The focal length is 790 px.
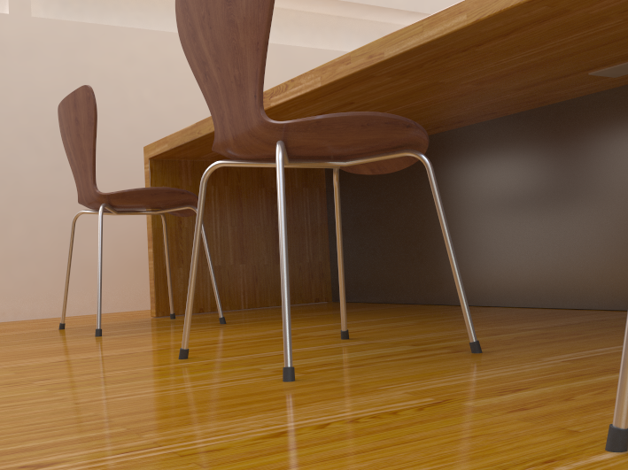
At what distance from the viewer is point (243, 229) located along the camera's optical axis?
2941mm

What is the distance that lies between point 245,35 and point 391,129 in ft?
0.92

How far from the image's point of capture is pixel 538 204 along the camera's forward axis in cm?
217

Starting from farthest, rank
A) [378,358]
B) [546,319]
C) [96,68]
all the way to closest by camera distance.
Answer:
[96,68], [546,319], [378,358]

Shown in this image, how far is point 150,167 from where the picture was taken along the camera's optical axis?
2.77m

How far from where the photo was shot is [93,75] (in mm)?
3273

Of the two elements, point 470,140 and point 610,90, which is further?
point 470,140

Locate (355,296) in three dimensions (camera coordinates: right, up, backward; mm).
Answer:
(158, -231, -2977)

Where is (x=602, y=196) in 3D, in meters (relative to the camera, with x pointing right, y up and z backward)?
(0.74, 0.10, -1.98)

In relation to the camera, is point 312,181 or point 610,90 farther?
point 312,181

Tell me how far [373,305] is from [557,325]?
109 cm

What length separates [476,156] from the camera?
7.82 feet

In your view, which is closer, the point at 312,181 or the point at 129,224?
the point at 312,181

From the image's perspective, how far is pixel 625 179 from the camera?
1922 millimetres

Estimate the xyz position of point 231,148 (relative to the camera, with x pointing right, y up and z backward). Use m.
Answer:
(-0.15, 0.15, -1.39)

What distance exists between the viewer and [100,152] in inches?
129

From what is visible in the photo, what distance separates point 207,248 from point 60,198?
1130mm

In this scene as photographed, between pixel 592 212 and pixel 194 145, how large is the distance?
1.24 meters

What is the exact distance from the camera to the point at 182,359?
1.47m

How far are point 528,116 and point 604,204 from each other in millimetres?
359

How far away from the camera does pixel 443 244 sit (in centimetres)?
253

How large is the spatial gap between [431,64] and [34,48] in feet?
6.91

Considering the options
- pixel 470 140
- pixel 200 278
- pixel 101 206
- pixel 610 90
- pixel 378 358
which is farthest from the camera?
pixel 200 278
